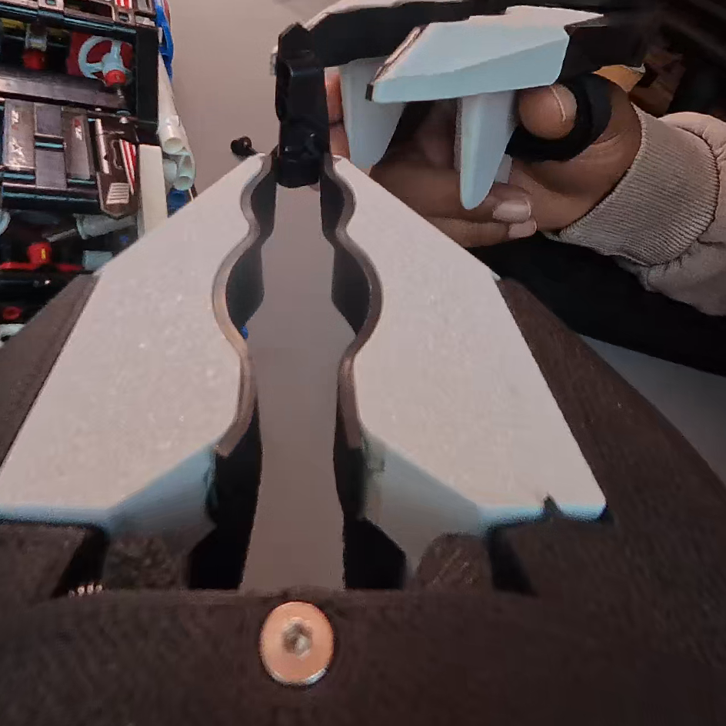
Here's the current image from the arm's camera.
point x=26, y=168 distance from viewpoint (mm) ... 150
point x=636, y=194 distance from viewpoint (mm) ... 288
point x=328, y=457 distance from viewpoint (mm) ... 210
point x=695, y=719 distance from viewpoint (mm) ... 56
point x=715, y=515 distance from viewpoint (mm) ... 73
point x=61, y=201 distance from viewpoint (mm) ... 152
